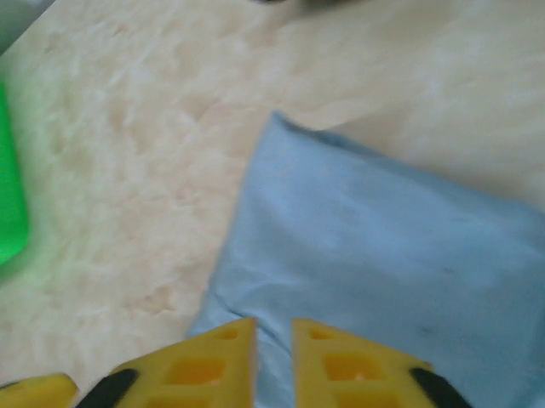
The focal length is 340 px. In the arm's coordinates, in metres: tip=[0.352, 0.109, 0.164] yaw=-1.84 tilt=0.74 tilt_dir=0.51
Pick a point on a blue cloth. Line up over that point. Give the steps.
Blue cloth: at (356, 241)
Going straight down, the gripper lands at: (378, 279)
Offset right in the picture ~ -0.010 m
Offset up in the picture ~ 0.021 m
Picture right, in the arm's axes = (cos(yaw), sin(yaw)) = (cos(-1.84), sin(-1.84)) = (-0.266, -0.964)
Picture up, in the arm's axes = (-sin(yaw), cos(yaw)) = (0.964, -0.266)
Move = offset right * picture right + offset up * picture up = -0.010 * (-0.266, -0.964) + 0.021 * (0.964, -0.266) = (0.023, 0.004) m
Goal = tip + move = (0.352, 0.109) + (0.023, 0.004) = (0.375, 0.113) m
Length of the move = sqrt(0.023**2 + 0.004**2) = 0.023 m
Lined up before the move (within 0.02 m)? 0.023 >= 0.02, so no
